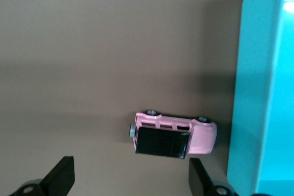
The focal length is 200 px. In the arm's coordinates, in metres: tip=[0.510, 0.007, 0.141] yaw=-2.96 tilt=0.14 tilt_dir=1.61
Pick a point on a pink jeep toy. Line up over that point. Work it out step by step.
Pink jeep toy: pixel (175, 139)
Where the gripper would land: (139, 106)
Gap right in the image: about 0.049 m
Gap up in the image: about -0.033 m
Image right, in the arm's axes = (cos(yaw), sin(yaw)) = (cos(-2.96), sin(-2.96)) = (-0.984, -0.181)
Image up, in the arm's axes = (-sin(yaw), cos(yaw)) = (0.181, -0.984)
Move = gap right * image right + gap up * image up = 0.049 * (-0.984, -0.181) + (-0.033) * (0.181, -0.984) = (-0.054, 0.024) m
Goal = tip + move = (0.510, 0.007) + (-0.054, 0.024) = (0.456, 0.031) m
Distance to move = sqrt((-0.054)^2 + 0.024^2) = 0.059 m
Lined up before moving (within 0.02 m)? 0.059 >= 0.02, so no
